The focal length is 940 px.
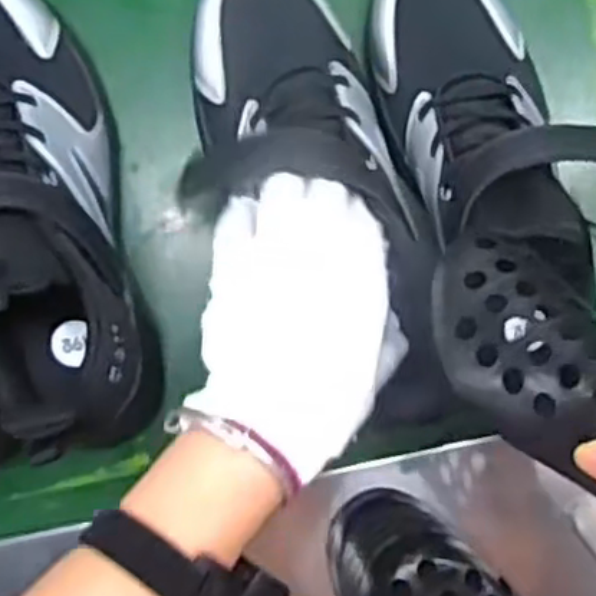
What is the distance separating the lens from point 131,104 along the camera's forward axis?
23.54 inches

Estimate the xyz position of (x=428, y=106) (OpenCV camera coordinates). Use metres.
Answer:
(0.074, -0.106, 0.533)

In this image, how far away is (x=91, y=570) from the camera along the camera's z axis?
1.243 ft

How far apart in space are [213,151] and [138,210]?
8.1cm

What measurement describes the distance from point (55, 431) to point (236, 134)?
0.19 m

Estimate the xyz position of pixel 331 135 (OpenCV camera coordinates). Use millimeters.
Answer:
(19, -87, 521)

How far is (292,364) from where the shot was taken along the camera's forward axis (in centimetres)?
44.8

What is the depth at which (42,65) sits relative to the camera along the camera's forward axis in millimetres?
553

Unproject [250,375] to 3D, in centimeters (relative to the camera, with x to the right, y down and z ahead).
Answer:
(-2.2, 3.7, 44.1)

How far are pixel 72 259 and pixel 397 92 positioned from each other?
8.19 inches

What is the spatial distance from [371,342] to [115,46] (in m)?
0.27

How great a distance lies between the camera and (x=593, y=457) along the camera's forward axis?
0.37m

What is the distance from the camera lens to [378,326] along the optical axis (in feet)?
1.49

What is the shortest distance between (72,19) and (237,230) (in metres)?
0.21

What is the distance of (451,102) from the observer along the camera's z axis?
20.98 inches

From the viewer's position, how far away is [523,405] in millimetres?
392

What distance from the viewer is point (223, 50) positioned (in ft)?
1.82
